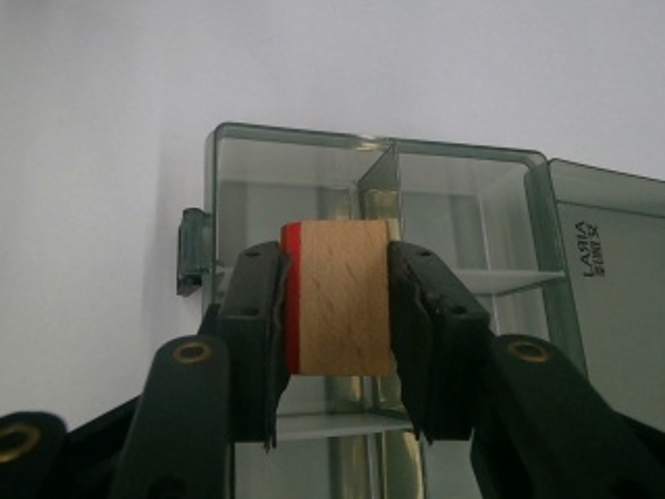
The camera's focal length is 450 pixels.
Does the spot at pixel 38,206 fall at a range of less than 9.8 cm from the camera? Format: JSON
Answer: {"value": false}
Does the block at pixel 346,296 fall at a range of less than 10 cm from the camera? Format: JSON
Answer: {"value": true}
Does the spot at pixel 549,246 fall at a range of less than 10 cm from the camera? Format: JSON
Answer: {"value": false}
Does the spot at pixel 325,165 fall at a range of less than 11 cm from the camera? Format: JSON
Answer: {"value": false}
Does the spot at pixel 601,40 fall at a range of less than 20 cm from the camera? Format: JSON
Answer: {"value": false}
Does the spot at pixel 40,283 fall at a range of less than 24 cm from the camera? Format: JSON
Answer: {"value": true}
